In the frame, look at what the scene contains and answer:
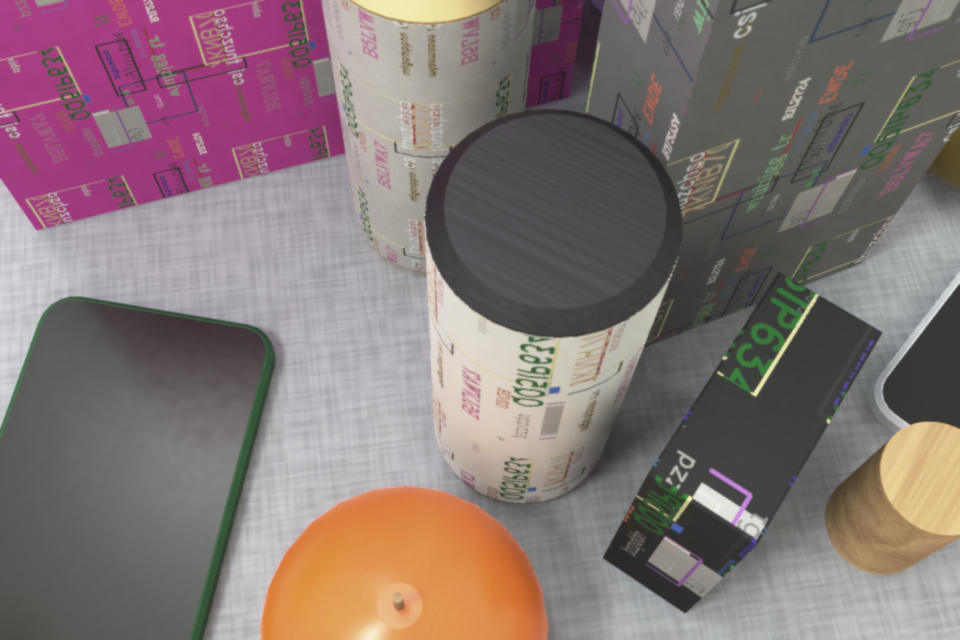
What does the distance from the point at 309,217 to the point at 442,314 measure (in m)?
0.15

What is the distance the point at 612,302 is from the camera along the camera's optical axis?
22.6 cm

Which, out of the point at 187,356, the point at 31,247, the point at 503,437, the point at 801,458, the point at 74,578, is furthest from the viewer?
the point at 31,247

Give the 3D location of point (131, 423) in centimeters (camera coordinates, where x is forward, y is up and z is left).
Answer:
(34.5, -3.1, 10.4)

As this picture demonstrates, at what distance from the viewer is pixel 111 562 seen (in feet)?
1.08

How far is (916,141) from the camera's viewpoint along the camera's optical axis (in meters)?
0.30

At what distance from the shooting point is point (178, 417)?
0.35 meters

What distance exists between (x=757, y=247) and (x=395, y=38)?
124 mm

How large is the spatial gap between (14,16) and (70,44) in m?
0.02

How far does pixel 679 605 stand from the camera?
0.33 meters

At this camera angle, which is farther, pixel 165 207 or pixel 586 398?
pixel 165 207

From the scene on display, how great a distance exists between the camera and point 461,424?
29.8cm

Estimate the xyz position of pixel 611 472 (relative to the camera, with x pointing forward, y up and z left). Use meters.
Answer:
(0.350, -0.046, -0.040)

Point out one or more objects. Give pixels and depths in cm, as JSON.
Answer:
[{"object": "can", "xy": [541, 294], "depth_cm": 22.6}]

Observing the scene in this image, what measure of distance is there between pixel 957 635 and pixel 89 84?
292 mm

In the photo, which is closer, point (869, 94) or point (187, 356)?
point (869, 94)

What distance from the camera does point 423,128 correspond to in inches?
11.63

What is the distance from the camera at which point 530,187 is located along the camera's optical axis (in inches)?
9.27
